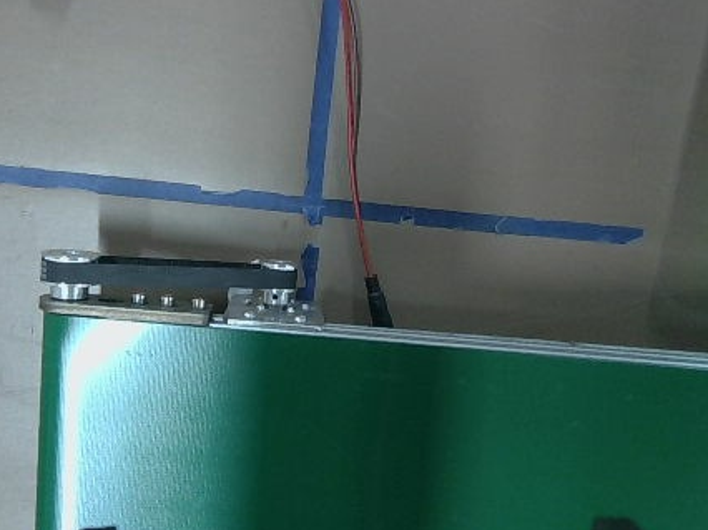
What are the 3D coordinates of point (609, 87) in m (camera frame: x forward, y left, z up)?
(0.430, -0.137, 0.096)

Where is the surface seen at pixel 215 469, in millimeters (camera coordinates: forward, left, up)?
(365, 66, -98)

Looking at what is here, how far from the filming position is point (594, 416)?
1.236 ft

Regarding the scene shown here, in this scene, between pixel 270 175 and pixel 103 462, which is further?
pixel 270 175

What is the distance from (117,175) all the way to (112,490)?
0.166 metres

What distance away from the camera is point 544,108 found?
42.8cm

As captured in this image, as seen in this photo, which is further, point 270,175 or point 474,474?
point 270,175

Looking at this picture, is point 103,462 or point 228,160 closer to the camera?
point 103,462

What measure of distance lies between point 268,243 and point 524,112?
0.157 m

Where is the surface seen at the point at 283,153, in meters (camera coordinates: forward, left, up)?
(0.419, 0.039, 0.061)

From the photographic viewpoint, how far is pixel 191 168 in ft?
1.365

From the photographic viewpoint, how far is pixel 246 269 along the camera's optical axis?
0.382 m

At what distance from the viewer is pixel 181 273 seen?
369 millimetres

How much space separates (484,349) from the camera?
367 millimetres

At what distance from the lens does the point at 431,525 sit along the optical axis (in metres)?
0.377

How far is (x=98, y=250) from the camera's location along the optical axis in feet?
1.370

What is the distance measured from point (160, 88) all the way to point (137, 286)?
0.116 meters

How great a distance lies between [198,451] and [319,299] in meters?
0.113

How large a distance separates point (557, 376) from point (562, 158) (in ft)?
0.420

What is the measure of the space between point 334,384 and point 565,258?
0.528 feet

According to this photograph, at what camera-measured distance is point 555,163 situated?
43.4 centimetres
